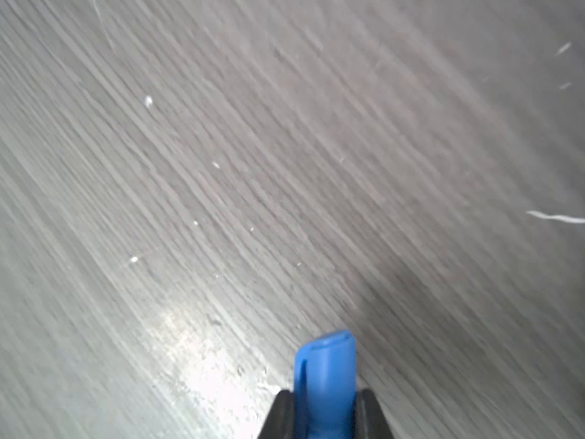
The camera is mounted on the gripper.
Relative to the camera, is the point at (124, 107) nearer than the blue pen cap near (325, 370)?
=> No
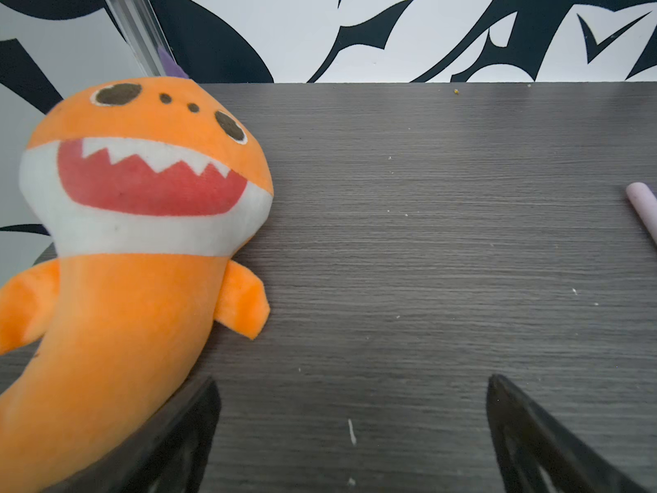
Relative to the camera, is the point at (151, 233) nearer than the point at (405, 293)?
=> Yes
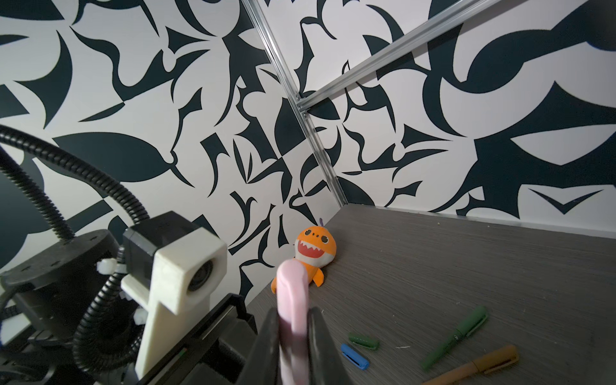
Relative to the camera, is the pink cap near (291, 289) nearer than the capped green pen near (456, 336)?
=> Yes
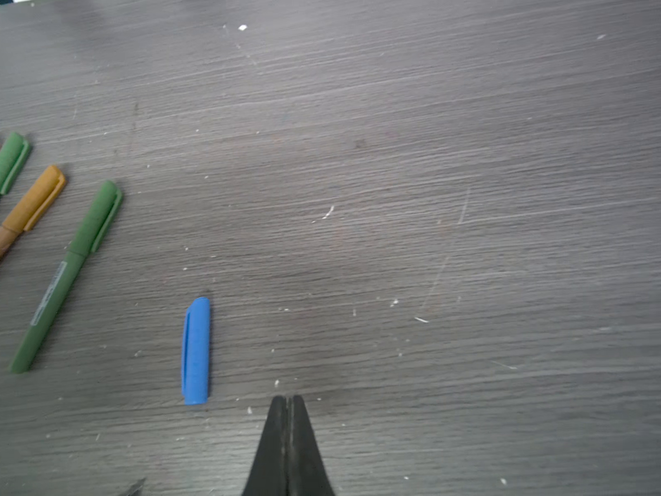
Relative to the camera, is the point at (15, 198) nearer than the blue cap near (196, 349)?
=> No
